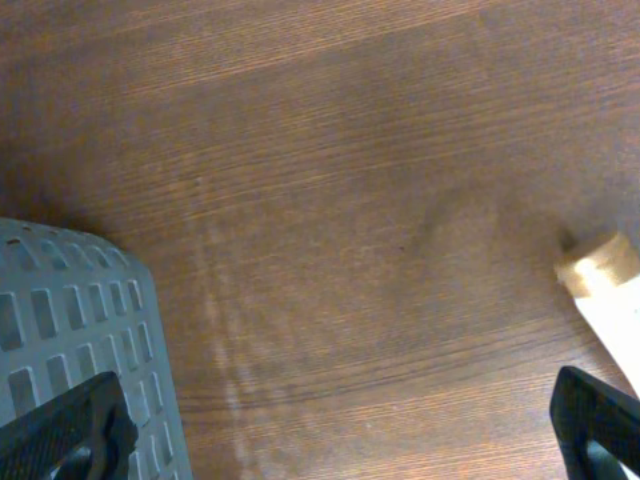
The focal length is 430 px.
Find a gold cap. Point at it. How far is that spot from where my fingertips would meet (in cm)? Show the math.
Where the fingertips would meet: at (337, 394), depth ≈ 9.5 cm
Gold cap: at (602, 264), depth ≈ 28.9 cm
Forward = object depth − fingertip depth = 28.9 − 9.5 = 19.4 cm
Right of the fingertips ≈ 17.6 cm
Down from the fingertips ≈ -1.8 cm
Straight-line distance = √(forward² + right² + down²) = √(19.4² + 17.6² + (-1.8)²) = 26.3 cm
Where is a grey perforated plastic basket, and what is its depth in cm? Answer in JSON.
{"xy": [36, 312], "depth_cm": 21.4}
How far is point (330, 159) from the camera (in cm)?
34.7
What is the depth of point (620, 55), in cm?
32.1
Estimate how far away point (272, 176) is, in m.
0.35
